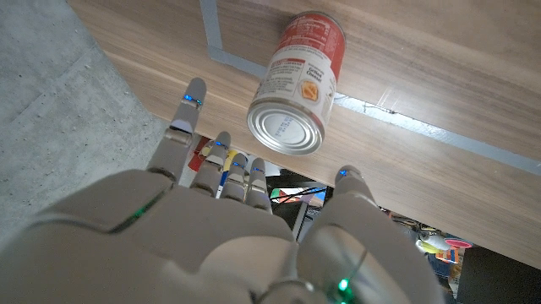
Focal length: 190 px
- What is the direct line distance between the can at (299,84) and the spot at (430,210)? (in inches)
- around 16.8 inches
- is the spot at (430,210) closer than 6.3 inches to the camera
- no
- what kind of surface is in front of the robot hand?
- it's a wood-grain tabletop with strips of grey tape on it.
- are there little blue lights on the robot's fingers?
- yes, there are
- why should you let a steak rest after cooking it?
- resting helps the juices stay in the meat when you slice it.
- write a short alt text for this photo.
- a grey robot hand reaches toward a red and white can lying on its side.
